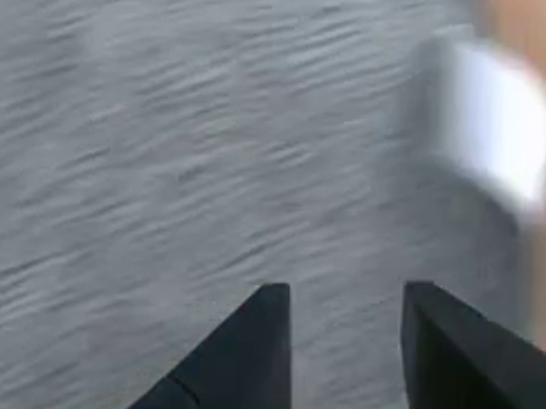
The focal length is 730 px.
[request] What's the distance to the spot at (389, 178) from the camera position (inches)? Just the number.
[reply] 5.1
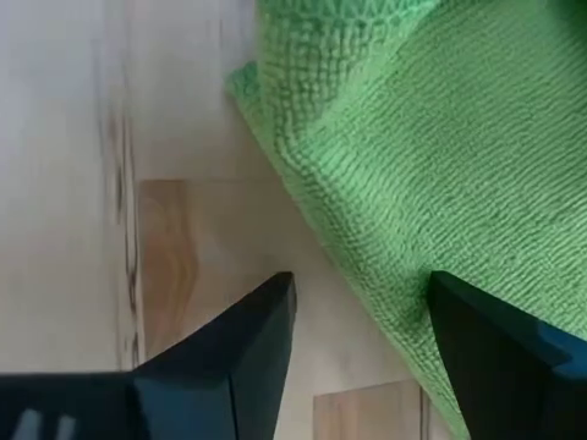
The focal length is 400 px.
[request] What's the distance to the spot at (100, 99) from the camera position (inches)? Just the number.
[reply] 3.4
